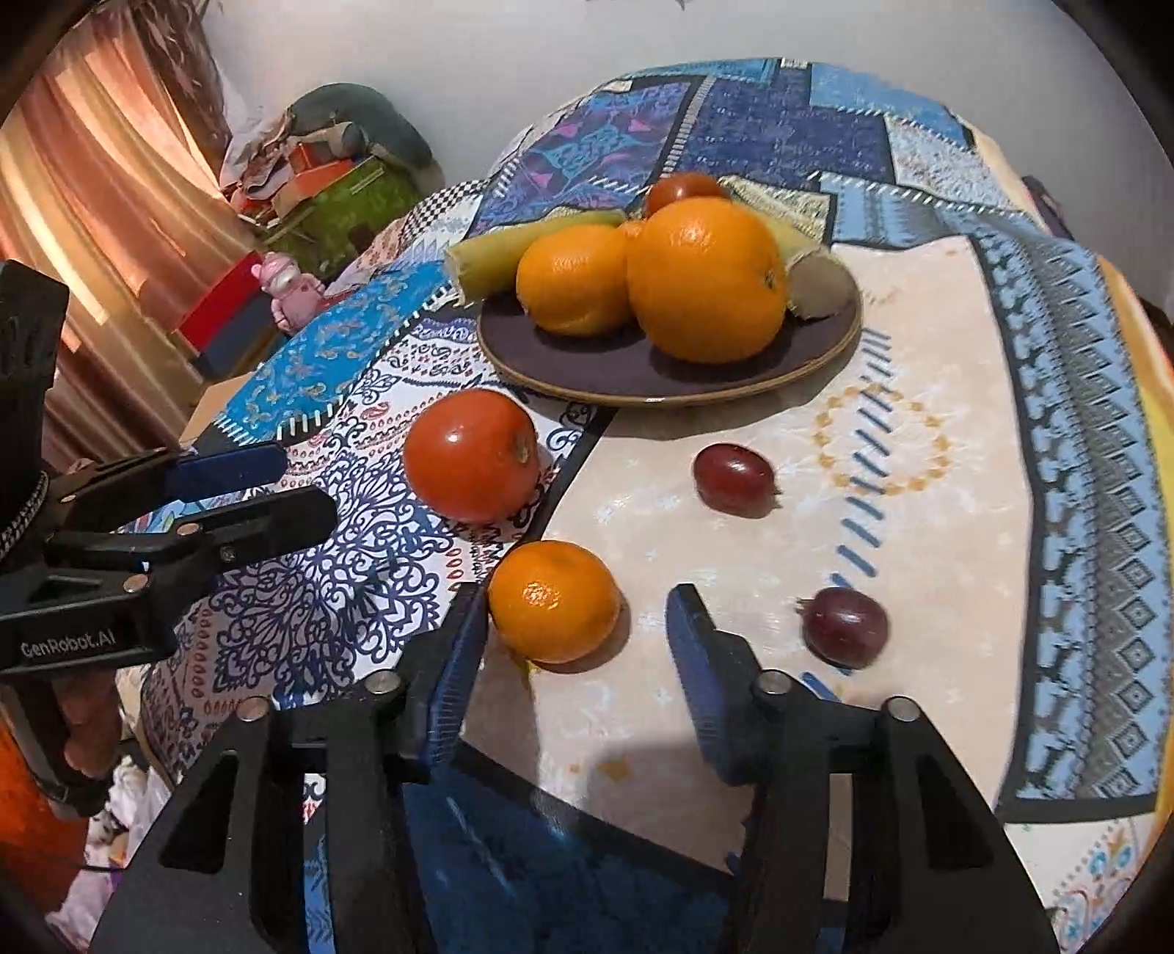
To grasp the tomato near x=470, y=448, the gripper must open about 4.4 cm.
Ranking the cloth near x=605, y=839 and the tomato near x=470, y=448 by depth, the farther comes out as the tomato.
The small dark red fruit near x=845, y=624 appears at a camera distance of 9.4 cm.
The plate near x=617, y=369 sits 19.0 cm from the camera.
